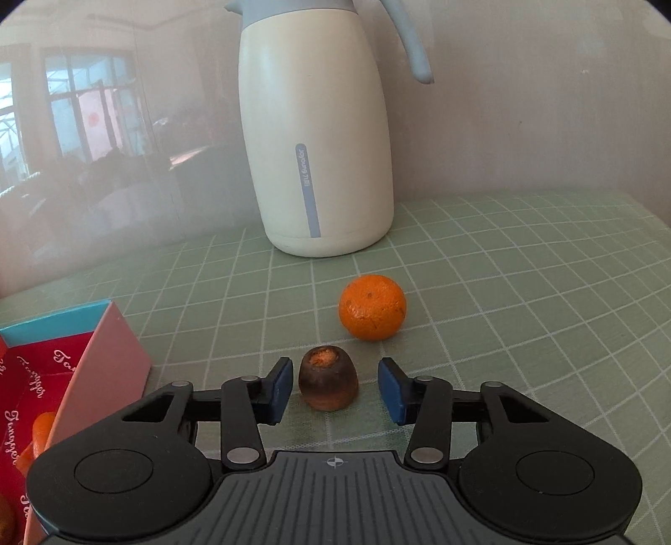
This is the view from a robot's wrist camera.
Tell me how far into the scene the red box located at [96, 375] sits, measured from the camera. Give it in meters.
0.128 m
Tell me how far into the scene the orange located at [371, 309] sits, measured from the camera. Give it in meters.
0.171 m
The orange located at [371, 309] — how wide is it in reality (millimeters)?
39 mm
